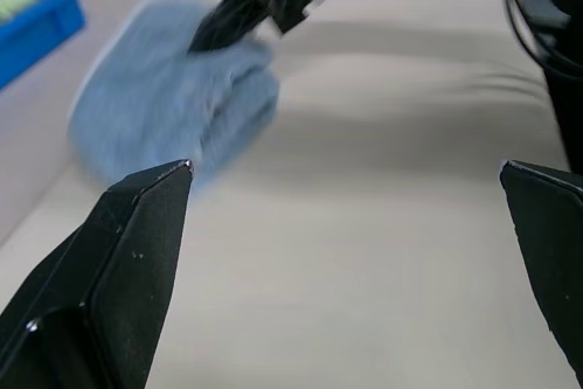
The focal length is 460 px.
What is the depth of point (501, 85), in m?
0.394
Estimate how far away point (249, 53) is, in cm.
35.4
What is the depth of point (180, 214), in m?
0.095
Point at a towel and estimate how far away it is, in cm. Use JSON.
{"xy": [158, 104], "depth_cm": 34.1}
